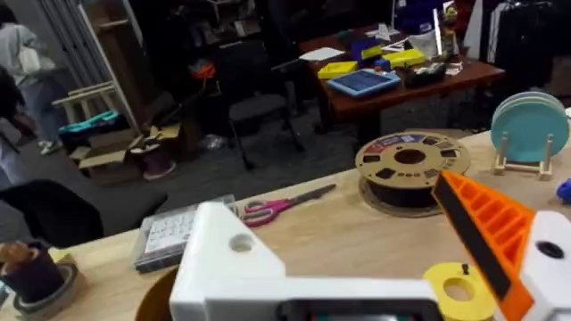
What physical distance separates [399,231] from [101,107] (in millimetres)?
3510

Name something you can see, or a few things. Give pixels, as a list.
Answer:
- bare white holder [223, 259]

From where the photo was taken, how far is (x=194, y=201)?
2422mm

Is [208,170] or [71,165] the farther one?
[71,165]

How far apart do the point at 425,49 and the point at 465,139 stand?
1034 millimetres

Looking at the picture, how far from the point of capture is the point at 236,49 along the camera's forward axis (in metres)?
2.938

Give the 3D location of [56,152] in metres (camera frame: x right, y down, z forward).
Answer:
(-2.541, -0.132, 3.646)

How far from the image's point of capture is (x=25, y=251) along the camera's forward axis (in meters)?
0.514

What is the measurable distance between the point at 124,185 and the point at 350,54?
7.311 feet

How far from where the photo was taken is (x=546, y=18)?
169.9 cm

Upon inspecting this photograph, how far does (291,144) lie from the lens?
9.498 ft

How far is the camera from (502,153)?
0.617 metres

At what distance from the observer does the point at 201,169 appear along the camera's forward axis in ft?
9.372

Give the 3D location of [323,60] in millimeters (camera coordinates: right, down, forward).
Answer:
(249, -639, 2002)

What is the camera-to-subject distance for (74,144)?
311.0 centimetres

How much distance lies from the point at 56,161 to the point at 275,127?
2329 mm

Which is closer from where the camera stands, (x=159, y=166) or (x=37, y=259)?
(x=37, y=259)

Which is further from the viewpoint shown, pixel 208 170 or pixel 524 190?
pixel 208 170
